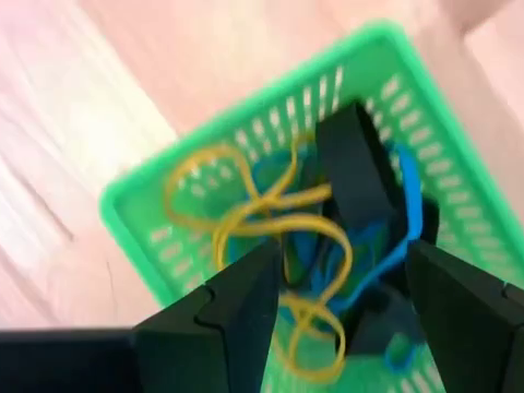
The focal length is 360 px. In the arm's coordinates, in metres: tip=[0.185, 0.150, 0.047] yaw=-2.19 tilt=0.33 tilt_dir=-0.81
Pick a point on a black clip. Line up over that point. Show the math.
Black clip: at (355, 174)
Going straight down, the gripper lands at: (336, 239)
Gap right in the picture: about 0.006 m
Gap up in the picture: about 0.025 m
Picture right, in the arm's axes = (cos(yaw), sin(yaw)) = (cos(-2.19), sin(-2.19)) = (-0.580, -0.814)
Picture up, in the arm's axes = (-sin(yaw), cos(yaw)) = (0.814, -0.580)
Move = gap right * picture right + gap up * picture up = 0.006 * (-0.580, -0.814) + 0.025 * (0.814, -0.580) = (0.017, -0.019) m
Goal = tip + move = (0.185, 0.150) + (0.017, -0.019) = (0.202, 0.131) m
Distance to move = sqrt(0.017^2 + (-0.019)^2) = 0.025 m
Already lined up (within 0.02 m)? 0.025 >= 0.02, so no
